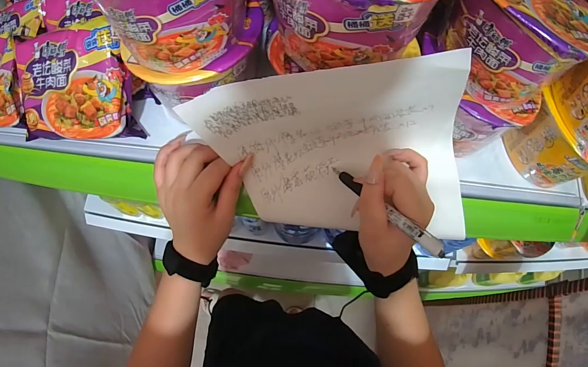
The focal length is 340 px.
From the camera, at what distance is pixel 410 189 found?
26.1 centimetres

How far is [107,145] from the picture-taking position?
0.33 m

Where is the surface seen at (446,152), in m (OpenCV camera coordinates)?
(0.153, -0.030, 0.317)

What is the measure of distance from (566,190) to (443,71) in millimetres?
321

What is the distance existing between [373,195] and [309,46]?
12.6 cm

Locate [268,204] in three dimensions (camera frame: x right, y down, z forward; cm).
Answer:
(-2.6, 2.1, 34.7)

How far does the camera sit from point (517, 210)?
0.34 metres

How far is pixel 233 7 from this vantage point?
0.22m

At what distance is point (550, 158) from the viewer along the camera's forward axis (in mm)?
290

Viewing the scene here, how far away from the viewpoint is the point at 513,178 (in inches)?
13.74

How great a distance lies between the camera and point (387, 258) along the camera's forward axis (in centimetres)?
29.9

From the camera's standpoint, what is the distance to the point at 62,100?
0.30 m

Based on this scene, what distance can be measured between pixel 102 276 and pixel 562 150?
1.03 metres

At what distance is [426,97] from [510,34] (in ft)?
0.28

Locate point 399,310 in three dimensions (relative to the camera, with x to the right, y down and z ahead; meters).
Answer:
(0.112, 0.135, 0.333)

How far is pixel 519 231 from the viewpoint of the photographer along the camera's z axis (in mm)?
353

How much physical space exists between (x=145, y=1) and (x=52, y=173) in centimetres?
47.2

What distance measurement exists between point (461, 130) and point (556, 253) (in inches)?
29.39
